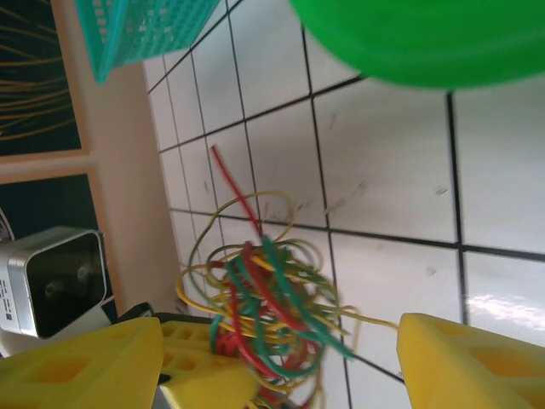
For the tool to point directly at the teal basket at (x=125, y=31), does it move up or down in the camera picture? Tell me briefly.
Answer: Up in the wrist-cam view.
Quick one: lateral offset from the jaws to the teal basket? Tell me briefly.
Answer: 12.3cm left, more or less.
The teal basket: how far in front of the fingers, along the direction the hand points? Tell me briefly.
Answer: I'd say 23.9cm.
